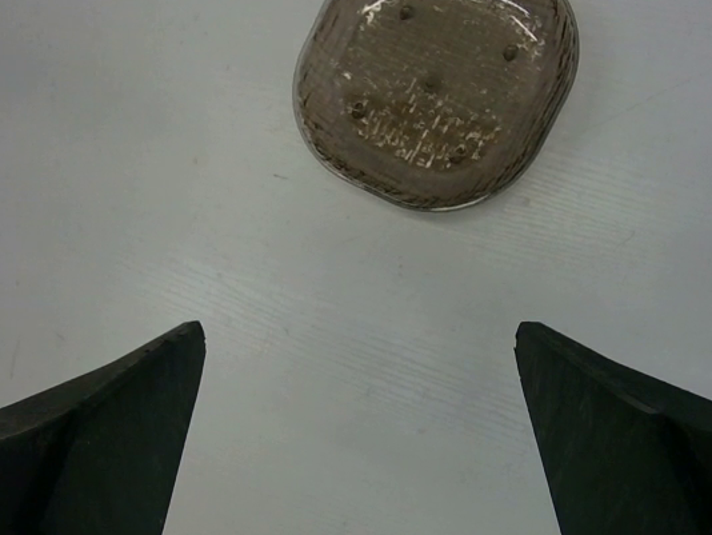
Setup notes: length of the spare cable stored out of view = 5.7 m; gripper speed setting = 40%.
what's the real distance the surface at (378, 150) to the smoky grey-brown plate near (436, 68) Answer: About 0.056m.
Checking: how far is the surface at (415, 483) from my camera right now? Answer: About 0.320m.
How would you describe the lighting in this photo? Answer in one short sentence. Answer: The lighting is dull and somewhat uneven, giving the pale surface a greyish look.
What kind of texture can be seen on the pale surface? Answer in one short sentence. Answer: It has faint, fine lines running across it, along with a few small specks and scuffs.
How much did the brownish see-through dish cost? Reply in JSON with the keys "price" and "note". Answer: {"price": null, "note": "The photo doesn't show what the dish cost, so I can't tell."}
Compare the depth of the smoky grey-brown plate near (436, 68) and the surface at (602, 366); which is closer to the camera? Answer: The surface at (602, 366).
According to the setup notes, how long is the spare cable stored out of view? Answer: 5.7 m
